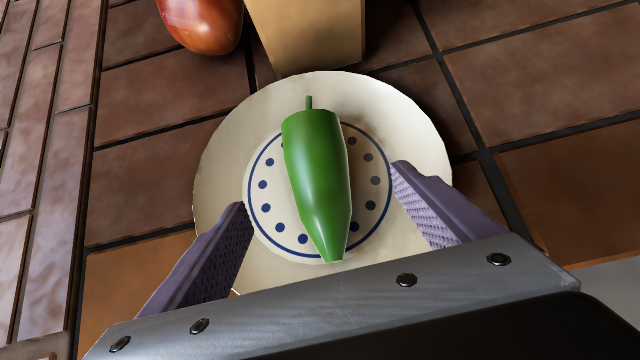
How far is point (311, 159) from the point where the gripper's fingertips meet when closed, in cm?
4.0

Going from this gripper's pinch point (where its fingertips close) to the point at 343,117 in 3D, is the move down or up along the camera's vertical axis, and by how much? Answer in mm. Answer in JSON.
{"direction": "up", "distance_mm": 73}

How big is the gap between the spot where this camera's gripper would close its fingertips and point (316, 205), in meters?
0.023

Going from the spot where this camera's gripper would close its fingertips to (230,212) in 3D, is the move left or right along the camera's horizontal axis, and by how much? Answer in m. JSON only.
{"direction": "left", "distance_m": 0.053}

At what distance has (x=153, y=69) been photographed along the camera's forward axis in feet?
1.144

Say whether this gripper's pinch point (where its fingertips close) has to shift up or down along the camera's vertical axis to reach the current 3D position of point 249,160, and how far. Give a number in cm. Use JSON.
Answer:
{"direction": "up", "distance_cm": 3.1}

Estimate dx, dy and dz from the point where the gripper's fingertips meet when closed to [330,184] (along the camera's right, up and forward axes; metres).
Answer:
(0.008, 0.009, 0.026)

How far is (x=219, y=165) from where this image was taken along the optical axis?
10.69 inches

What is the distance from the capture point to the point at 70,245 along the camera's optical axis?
11.11 inches

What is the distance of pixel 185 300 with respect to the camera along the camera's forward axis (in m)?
0.102

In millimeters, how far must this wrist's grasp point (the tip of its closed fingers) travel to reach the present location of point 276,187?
89

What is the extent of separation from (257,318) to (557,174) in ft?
0.890

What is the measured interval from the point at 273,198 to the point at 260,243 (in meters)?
0.041

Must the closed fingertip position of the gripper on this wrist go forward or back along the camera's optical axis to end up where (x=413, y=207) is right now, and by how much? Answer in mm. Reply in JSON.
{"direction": "back", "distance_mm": 42}

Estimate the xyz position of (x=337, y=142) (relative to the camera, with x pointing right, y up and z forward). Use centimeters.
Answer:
(1.4, 3.0, 22.5)

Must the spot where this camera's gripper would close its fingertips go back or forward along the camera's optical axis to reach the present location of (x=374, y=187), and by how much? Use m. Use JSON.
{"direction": "forward", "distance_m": 0.064}

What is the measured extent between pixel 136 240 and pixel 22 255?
12.2cm

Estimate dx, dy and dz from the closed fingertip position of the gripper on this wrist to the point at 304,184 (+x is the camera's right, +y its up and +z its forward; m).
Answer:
(-0.011, 0.009, 0.028)

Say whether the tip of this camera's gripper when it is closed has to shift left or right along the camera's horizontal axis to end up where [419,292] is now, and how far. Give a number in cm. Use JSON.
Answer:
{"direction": "right", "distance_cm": 2.1}

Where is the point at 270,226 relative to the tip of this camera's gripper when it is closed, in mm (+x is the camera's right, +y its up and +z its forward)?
(-43, -29, 67)
